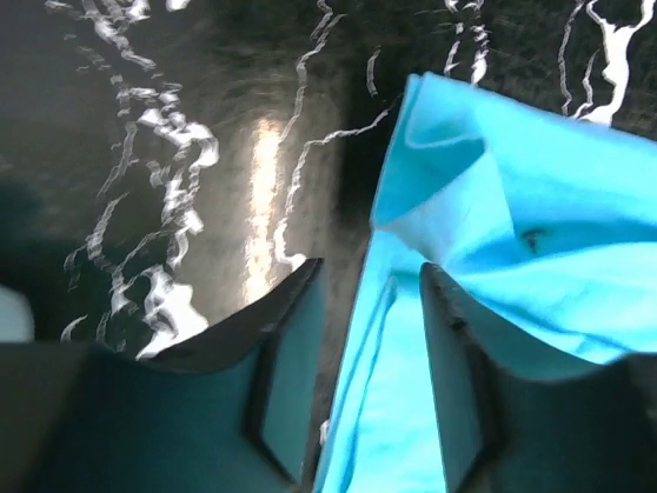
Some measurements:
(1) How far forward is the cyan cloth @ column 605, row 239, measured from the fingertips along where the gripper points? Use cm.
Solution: approx. 2.9 cm
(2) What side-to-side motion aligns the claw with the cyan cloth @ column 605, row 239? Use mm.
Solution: 92 mm right
